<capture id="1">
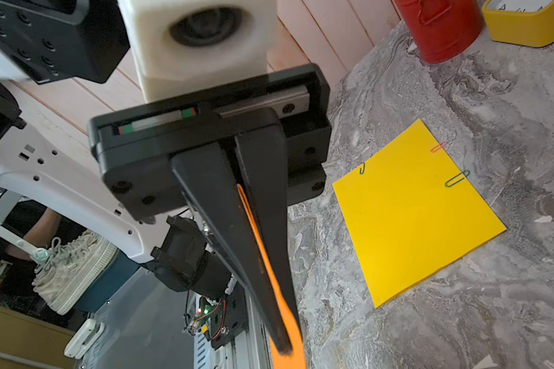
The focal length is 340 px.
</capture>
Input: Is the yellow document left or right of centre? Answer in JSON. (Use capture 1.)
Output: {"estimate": "right"}
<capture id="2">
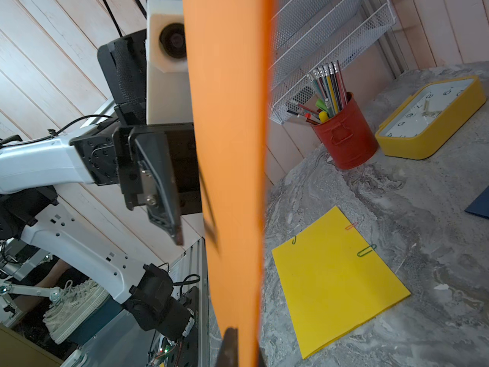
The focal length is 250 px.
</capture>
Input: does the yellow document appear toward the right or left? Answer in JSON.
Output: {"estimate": "right"}
